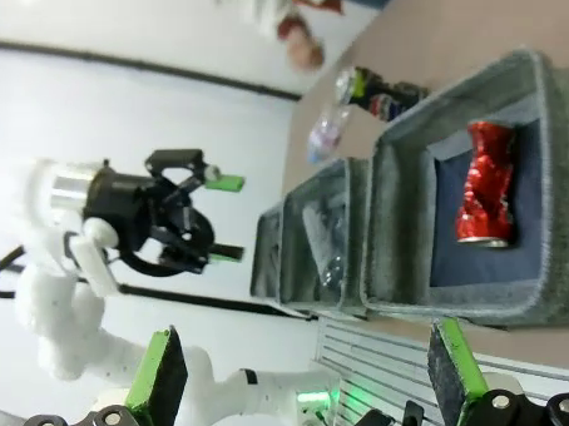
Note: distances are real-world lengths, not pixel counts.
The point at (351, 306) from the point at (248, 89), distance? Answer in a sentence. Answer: My estimate is 1.61 m.
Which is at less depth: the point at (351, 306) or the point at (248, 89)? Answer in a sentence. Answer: The point at (351, 306) is in front.
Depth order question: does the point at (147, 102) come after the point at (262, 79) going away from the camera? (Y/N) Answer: N.
